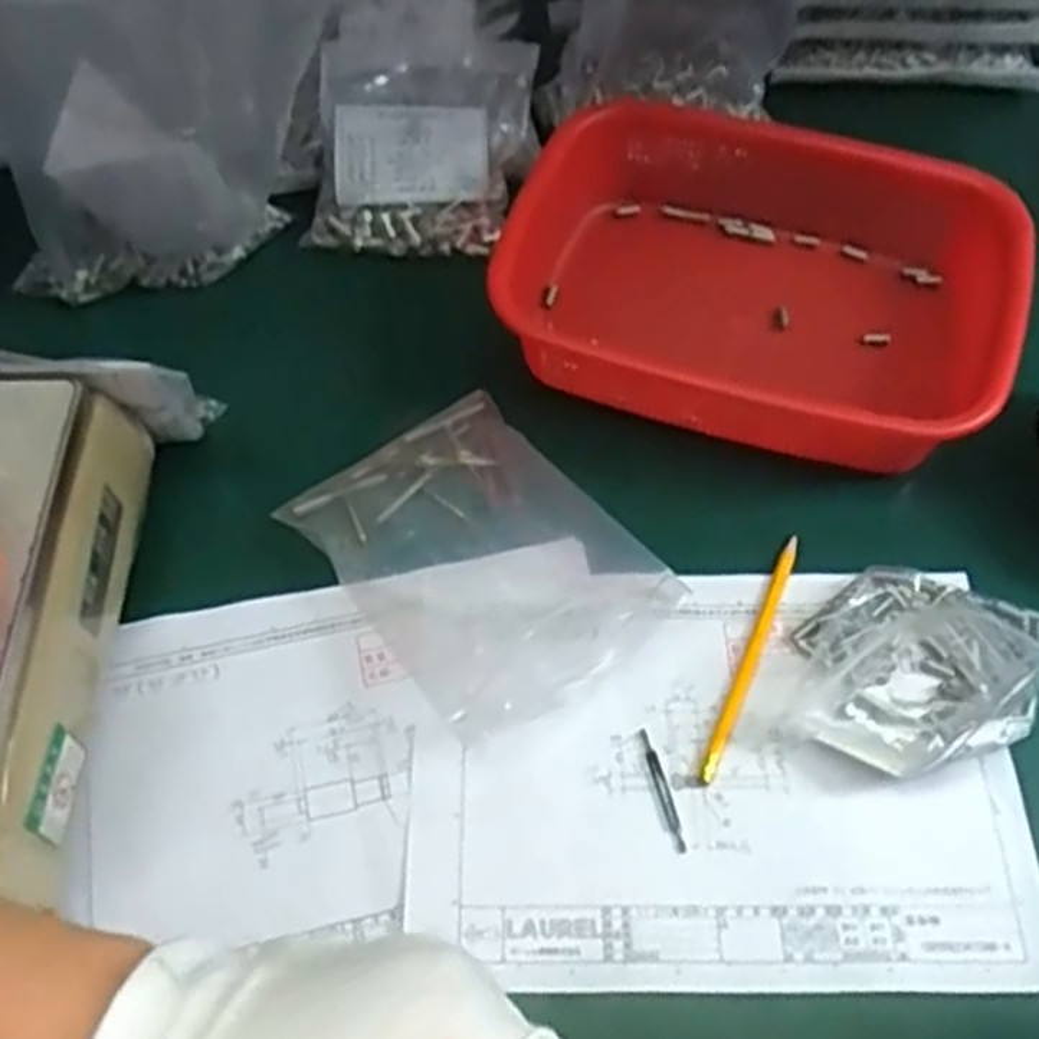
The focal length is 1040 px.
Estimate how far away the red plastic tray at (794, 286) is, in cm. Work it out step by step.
Opposite edges: (501, 231), (1024, 344)
Real size across the line of sight ≈ 33.0 cm
Size in pixels = √((1024 - 501)² + (344 - 231)²) = 535 px
Depth = focal length · real size / size in pixels = 1040 · 33.0 / 535 = 64.1 cm
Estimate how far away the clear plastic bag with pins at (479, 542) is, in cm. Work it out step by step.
Opposite edges: (389, 442), (590, 685)
Real size across the line of sight ≈ 17.5 cm
Size in pixels = √((590 - 389)² + (685 - 442)²) = 315 px
Depth = focal length · real size / size in pixels = 1040 · 17.5 / 315 = 57.8 cm
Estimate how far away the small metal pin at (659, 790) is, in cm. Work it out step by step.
Opposite edges: (643, 728), (681, 853)
Real size across the line of sight ≈ 6.4 cm
Size in pixels = √((681 - 643)² + (853 - 728)²) = 131 px
Depth = focal length · real size / size in pixels = 1040 · 6.4 / 131 = 50.8 cm
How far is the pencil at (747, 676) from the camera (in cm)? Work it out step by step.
Opposite edges: (796, 536), (703, 785)
Real size across the line of sight ≈ 14.1 cm
Size in pixels = √((796 - 703)² + (785 - 536)²) = 266 px
Depth = focal length · real size / size in pixels = 1040 · 14.1 / 266 = 55.1 cm
